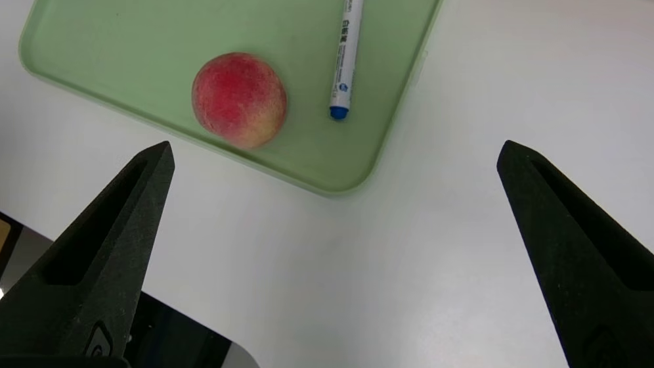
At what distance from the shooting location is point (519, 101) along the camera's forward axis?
0.335 meters

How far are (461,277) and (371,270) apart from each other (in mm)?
67

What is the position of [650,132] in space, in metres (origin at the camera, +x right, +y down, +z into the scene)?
(0.231, -0.037, 0.318)

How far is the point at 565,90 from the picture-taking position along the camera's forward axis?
330 mm

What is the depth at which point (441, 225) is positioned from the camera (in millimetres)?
337

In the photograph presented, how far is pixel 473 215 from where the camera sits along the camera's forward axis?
0.334m

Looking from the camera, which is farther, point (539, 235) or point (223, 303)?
point (223, 303)

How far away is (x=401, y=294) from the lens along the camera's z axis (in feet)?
1.109

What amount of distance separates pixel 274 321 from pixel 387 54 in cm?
23.9

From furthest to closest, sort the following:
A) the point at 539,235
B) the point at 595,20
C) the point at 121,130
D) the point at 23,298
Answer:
1. the point at 121,130
2. the point at 595,20
3. the point at 539,235
4. the point at 23,298

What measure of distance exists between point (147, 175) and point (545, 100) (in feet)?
1.040

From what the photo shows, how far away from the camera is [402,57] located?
1.150ft

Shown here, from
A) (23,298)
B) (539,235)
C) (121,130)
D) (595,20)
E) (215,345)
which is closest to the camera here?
(23,298)

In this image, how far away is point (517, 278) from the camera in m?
0.325

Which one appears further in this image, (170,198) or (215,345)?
(215,345)

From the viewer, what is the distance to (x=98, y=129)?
0.396 metres

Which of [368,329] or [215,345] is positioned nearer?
[368,329]

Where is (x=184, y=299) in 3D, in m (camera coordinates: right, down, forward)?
(-0.125, 0.102, 0.368)

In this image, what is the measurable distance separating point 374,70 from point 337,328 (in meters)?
0.212

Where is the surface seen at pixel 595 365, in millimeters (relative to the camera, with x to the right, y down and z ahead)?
(48, 33, 81)

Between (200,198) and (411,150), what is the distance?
0.609ft

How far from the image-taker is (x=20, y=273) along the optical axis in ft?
1.688

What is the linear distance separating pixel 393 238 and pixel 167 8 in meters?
0.297
